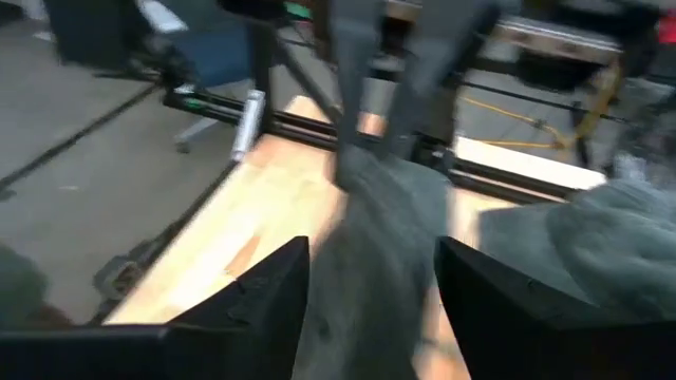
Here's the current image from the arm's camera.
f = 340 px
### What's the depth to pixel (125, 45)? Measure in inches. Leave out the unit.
97.0

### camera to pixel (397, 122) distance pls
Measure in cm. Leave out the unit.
12.2

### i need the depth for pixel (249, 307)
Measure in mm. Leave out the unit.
62

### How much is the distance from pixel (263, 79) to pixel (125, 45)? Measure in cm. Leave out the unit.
242.2

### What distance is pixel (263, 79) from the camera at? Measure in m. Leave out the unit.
0.695

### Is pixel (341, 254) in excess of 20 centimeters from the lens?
No

